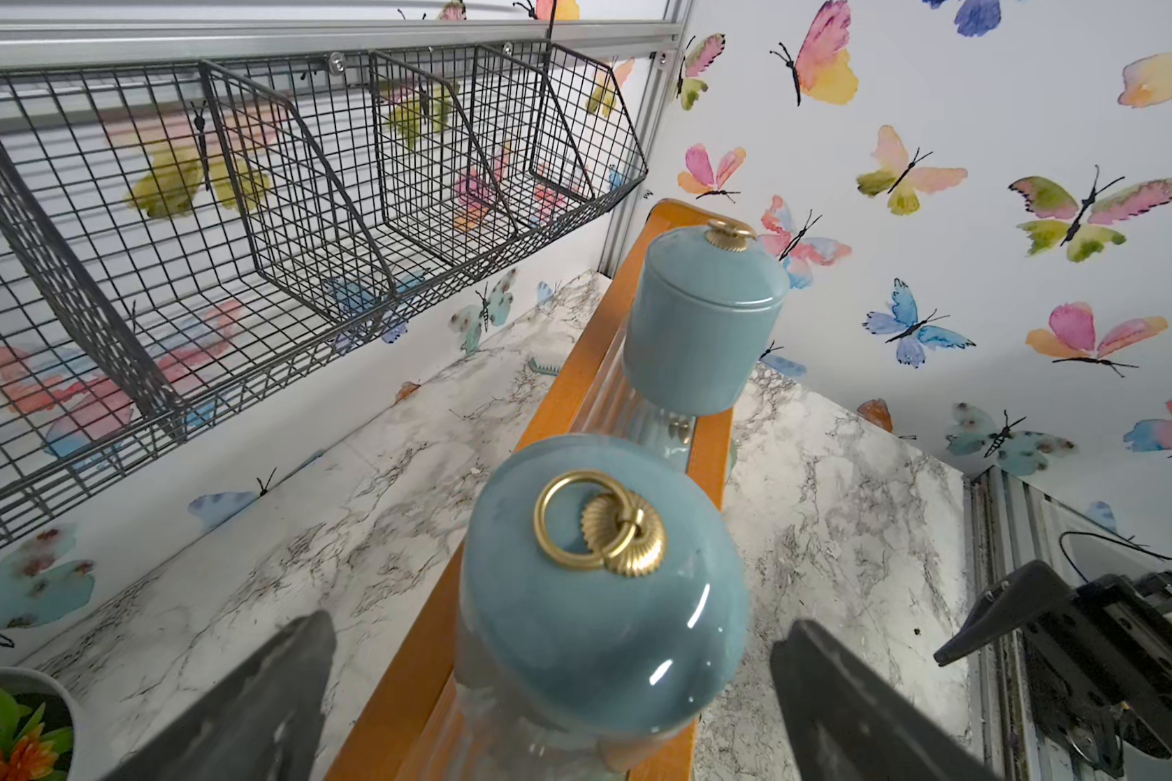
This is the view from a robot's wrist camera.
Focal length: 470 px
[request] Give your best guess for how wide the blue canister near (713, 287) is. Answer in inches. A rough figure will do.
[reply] 3
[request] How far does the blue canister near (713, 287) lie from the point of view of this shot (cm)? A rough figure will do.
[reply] 23
